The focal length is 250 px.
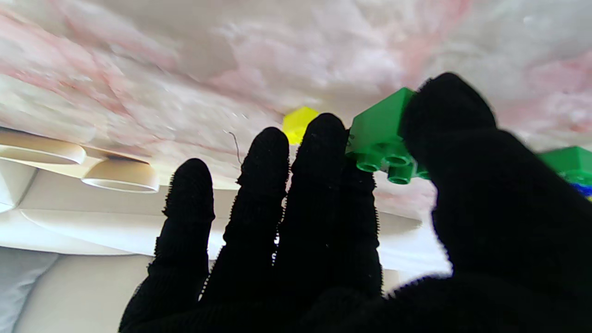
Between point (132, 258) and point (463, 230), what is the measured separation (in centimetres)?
52.2

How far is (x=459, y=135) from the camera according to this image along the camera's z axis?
0.066 meters

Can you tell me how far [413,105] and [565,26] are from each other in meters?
0.086

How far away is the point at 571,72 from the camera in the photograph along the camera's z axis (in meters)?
0.126

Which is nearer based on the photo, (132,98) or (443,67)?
(443,67)

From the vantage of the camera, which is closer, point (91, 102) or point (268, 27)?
point (268, 27)

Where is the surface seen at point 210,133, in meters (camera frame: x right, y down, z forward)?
(-0.093, -0.039, 0.304)

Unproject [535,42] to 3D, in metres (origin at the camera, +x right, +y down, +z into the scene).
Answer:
(0.114, -0.057, 0.114)

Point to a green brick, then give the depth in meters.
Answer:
[383,136], 0.100 meters

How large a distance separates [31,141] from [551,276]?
27.61 inches

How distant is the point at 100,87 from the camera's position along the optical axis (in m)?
0.242

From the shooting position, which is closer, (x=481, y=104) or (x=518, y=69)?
(x=481, y=104)

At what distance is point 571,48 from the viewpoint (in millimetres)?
113

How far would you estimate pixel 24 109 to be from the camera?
1.145 ft

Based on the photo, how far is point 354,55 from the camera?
0.144 meters

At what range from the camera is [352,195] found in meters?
0.119

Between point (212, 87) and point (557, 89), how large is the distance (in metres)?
0.223

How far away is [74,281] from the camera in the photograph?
1.350 feet
